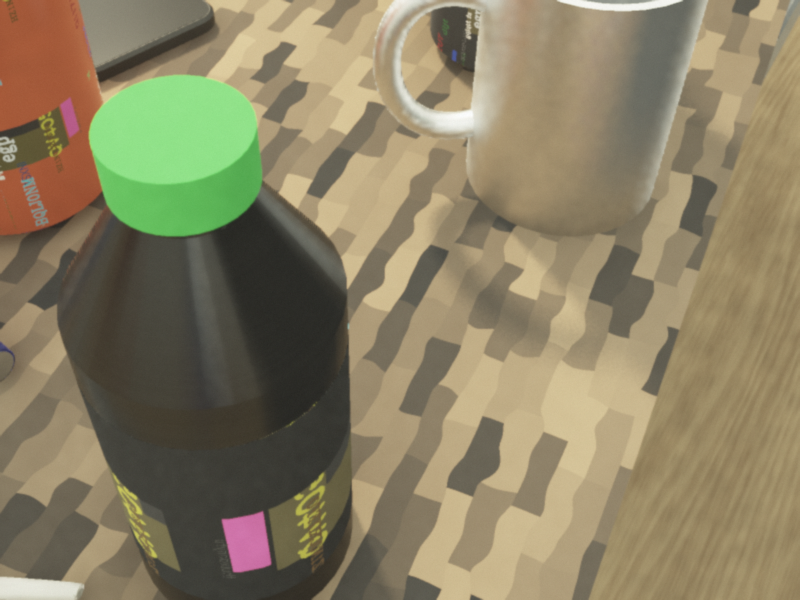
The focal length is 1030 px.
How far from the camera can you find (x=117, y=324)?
0.201 metres

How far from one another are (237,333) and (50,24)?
0.172m

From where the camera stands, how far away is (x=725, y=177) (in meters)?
0.403

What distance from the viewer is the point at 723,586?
1.062 meters

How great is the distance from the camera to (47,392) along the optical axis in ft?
1.084

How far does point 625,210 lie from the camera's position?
14.90 inches

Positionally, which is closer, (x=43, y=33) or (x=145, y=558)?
(x=145, y=558)

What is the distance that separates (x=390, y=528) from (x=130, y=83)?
231 mm

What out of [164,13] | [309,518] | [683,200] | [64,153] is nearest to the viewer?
[309,518]

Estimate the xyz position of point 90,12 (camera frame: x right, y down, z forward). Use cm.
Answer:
(-13.4, -12.5, 44.9)

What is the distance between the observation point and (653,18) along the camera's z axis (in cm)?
31.1

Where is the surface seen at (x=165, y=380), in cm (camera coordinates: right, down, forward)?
(-4.6, 1.6, 20.1)

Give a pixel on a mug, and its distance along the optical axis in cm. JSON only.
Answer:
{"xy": [557, 103], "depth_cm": 33.6}

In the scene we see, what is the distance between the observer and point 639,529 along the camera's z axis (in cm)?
110.2

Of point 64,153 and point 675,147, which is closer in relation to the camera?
point 64,153

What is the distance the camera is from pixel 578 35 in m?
0.315

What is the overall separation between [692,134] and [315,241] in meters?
0.248

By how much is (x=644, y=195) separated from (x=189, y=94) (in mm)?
229
